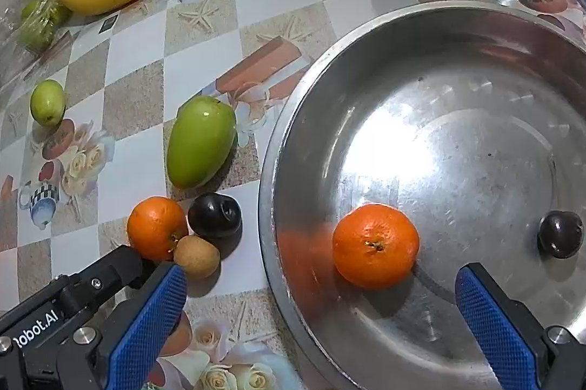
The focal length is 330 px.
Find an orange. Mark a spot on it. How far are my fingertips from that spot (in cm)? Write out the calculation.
Where the fingertips would meet: at (321, 263), depth ≈ 12.9 cm
Orange: at (375, 243), depth ≈ 13.7 cm
Ahead = object depth − fingertip depth = 13.7 − 12.9 = 0.8 cm
Right of the fingertips ≈ 2.3 cm
Down from the fingertips ≈ -0.6 cm
Distance = √(ahead² + right² + down²) = √(0.8² + 2.3² + (-0.6)²) = 2.5 cm
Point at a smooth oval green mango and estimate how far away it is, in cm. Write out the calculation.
Location: (204, 128)
Edge pixels: (183, 188), (215, 99)
Size in the image = √((215 − 183)² + (188 − 99)²) = 95 px
Actual size ≈ 5.4 cm
Distance = focal length × actual size ÷ size in the image = 330 × 5.4 ÷ 95 = 18.8 cm
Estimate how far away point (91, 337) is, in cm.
6.3
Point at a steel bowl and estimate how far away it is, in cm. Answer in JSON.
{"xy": [471, 119], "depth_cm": 18.2}
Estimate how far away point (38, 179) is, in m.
0.232
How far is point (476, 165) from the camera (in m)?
0.173
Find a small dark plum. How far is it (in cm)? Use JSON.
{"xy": [561, 230], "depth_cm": 13.4}
